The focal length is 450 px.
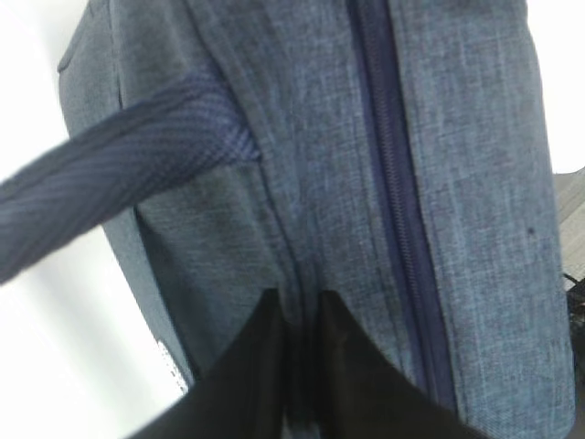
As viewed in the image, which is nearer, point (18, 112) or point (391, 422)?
point (391, 422)

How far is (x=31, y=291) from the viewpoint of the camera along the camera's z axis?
254 millimetres

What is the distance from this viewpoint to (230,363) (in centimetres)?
8.2

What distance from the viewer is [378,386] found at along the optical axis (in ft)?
0.243

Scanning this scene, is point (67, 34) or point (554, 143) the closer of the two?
point (67, 34)

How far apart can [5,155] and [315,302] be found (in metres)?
0.215

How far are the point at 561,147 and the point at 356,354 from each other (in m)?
0.396

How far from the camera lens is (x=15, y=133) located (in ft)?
0.800

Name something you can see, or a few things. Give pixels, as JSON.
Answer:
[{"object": "zipper", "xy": [393, 183]}]

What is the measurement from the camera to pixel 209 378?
0.260 feet

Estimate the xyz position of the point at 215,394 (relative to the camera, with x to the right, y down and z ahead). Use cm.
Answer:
(-1.2, 3.0, 7.3)

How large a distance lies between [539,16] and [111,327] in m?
0.397

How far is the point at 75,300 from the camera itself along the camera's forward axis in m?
0.263

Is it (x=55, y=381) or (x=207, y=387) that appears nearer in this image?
(x=207, y=387)

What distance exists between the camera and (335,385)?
7.8 centimetres

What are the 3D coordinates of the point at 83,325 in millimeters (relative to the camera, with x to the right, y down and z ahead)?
(-123, 71, 266)

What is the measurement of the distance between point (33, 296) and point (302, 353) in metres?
0.212

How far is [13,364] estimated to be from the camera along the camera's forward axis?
255 mm
